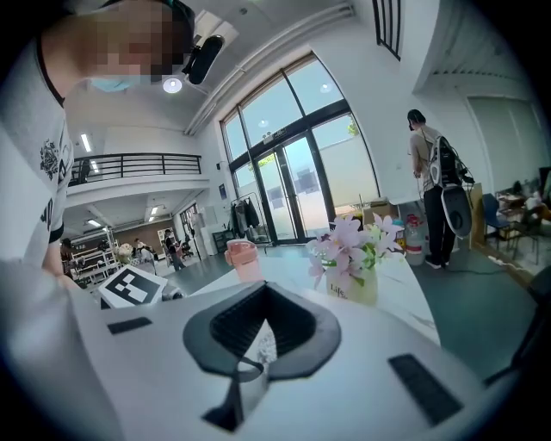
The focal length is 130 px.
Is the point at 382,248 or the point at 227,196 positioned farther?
the point at 227,196

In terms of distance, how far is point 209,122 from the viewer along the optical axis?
341.1 cm

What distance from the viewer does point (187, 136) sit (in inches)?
146.03

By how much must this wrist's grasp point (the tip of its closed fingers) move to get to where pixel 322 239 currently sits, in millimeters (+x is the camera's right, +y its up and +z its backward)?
(113, 15, -137)

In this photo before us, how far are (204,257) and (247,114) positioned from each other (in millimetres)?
4665

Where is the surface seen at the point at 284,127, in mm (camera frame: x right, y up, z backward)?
(348, 1960, -2429)

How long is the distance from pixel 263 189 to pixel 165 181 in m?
2.708

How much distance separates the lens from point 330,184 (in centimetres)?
229.7

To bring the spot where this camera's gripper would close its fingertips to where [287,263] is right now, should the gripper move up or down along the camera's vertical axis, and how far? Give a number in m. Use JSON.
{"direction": "down", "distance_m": 0.132}

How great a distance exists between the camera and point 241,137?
3.198 metres

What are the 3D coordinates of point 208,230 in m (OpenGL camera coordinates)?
(-1.850, -0.327, -3.854)

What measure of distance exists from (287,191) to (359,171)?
1.475 meters

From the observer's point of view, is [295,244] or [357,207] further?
[295,244]

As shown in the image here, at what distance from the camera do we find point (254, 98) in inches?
105.35

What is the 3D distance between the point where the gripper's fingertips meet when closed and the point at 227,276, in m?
0.499

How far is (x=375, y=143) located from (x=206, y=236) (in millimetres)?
4695

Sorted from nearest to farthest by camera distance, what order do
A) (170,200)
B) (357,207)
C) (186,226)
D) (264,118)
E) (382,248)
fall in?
(382,248) < (357,207) < (264,118) < (170,200) < (186,226)

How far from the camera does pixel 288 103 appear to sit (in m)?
2.274

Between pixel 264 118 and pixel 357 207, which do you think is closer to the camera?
pixel 357 207

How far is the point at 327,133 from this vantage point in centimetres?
208.1

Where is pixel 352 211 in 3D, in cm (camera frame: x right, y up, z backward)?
(154.0, 15.5, -213.6)

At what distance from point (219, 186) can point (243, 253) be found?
12.581 feet

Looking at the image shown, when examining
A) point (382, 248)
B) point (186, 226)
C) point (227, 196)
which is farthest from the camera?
point (186, 226)

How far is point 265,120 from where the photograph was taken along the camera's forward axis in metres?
2.688

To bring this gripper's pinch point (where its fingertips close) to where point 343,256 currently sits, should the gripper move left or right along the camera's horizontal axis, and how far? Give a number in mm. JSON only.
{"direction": "right", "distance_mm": 133}

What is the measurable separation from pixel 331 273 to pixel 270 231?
3079mm

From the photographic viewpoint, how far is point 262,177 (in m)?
3.128
